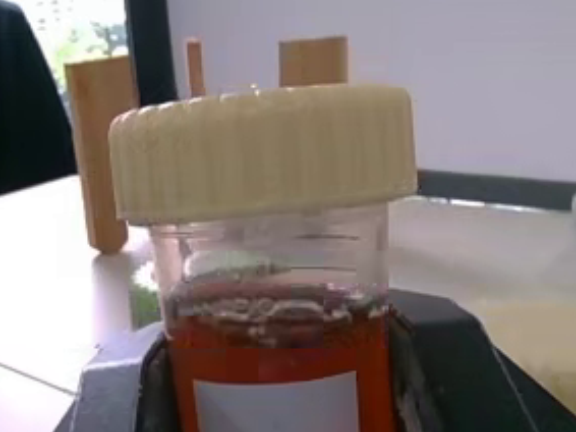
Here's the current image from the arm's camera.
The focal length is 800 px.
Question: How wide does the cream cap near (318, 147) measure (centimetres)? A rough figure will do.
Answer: 1 centimetre

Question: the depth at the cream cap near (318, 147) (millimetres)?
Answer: 76 millimetres

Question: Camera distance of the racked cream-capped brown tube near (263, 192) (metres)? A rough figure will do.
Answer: 0.08 metres

